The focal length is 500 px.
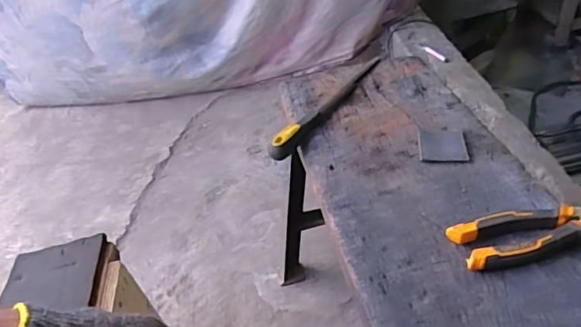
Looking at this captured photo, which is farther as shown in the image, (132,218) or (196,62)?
(196,62)

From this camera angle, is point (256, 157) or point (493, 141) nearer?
point (493, 141)

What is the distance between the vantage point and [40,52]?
150.4cm

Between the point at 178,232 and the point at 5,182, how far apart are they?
582 mm

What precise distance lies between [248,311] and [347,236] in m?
0.49

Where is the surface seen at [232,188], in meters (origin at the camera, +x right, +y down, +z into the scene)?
(-0.145, 0.063, 1.275)

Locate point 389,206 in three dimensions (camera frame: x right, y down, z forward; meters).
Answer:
(0.114, 0.049, 0.572)

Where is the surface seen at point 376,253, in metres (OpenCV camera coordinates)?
(0.090, 0.094, 0.521)

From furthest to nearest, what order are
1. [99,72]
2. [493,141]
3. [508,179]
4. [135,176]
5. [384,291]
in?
[99,72] → [135,176] → [493,141] → [508,179] → [384,291]

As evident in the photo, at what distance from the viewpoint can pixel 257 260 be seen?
3.482ft

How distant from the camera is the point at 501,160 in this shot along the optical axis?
60.8 centimetres

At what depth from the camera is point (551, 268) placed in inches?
18.69

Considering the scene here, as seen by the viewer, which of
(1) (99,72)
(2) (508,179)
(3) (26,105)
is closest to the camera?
(2) (508,179)

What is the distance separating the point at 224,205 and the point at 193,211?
80 millimetres

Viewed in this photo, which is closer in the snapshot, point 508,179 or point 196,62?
point 508,179

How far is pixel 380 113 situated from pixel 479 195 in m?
0.21

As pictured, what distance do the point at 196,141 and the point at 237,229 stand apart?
15.75 inches

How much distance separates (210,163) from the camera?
1386 mm

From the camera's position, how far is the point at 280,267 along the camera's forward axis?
1023 mm

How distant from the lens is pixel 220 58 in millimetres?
1526

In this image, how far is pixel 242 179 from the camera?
1.29 metres

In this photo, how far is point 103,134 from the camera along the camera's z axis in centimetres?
151.3

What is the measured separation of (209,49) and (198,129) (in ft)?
0.80
